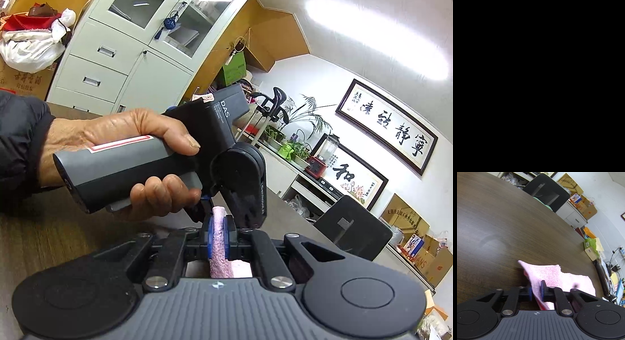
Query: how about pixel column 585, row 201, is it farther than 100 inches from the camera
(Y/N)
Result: N
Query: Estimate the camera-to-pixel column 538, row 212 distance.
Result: approx. 14.2 inches
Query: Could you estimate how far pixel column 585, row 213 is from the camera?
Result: approx. 63.6 inches
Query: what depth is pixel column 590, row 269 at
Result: approx. 17.5 inches
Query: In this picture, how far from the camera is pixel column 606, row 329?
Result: approx. 1.5 inches
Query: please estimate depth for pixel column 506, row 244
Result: approx. 6.8 inches
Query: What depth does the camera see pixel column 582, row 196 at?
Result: approx. 63.2 inches
